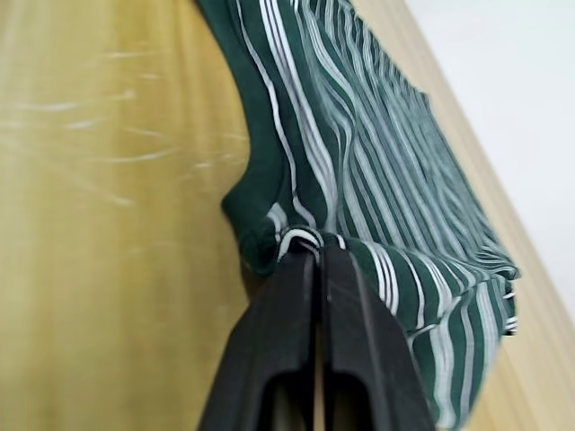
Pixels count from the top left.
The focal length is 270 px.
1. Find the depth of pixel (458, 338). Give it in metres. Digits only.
0.175
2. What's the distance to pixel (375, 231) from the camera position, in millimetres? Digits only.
194
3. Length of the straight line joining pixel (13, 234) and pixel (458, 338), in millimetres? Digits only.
227
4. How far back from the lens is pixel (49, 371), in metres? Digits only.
0.082
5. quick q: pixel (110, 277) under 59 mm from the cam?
No
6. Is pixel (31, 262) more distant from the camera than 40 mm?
Yes
